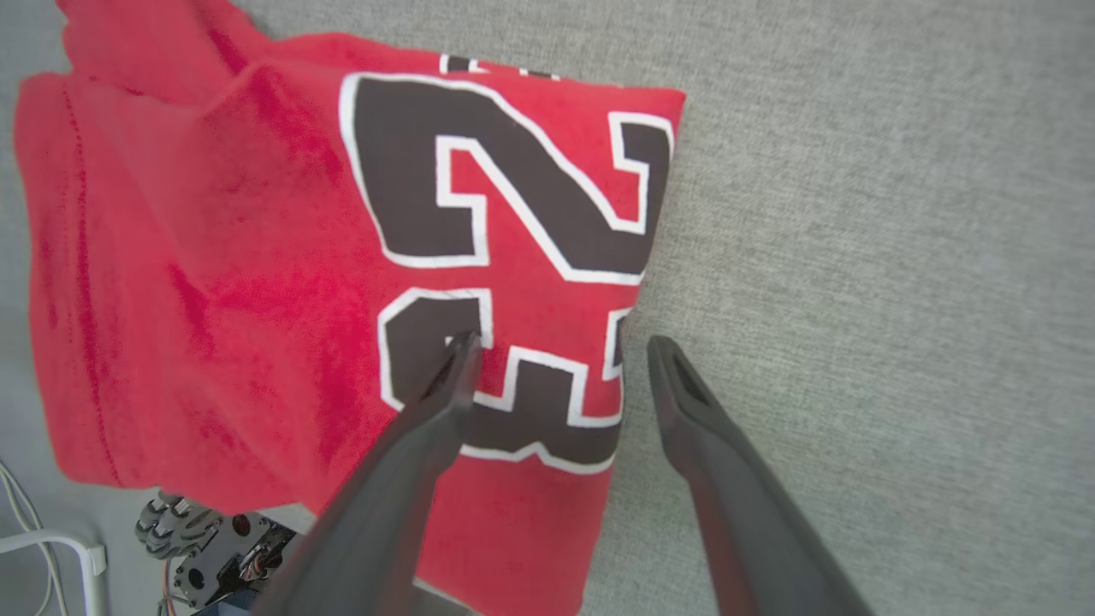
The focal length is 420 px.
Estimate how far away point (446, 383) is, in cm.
8.7
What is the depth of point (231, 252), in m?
0.127
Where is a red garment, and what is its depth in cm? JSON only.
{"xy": [302, 215], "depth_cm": 12.2}
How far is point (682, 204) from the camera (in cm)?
11.7
